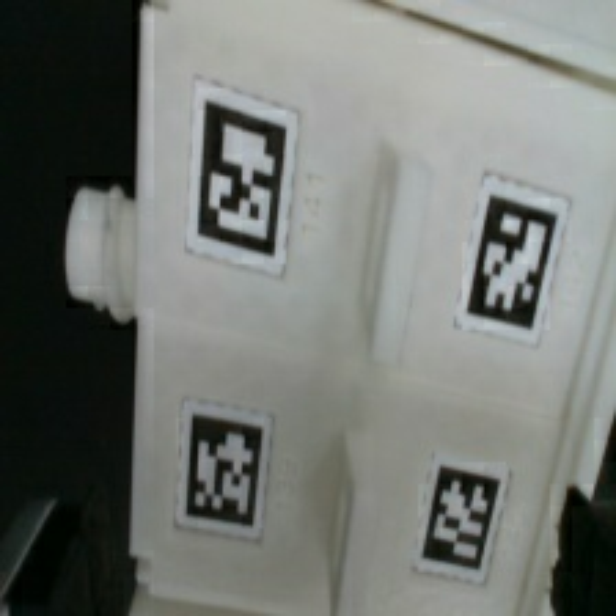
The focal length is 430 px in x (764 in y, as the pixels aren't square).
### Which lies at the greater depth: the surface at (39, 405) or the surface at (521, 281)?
the surface at (39, 405)

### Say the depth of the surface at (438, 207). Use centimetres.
around 11.4cm

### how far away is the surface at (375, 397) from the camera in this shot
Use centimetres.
around 12.5cm

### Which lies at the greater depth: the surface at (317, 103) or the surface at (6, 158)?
the surface at (6, 158)

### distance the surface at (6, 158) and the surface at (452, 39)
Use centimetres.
around 15.6cm

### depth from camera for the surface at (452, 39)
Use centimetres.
around 10.5cm

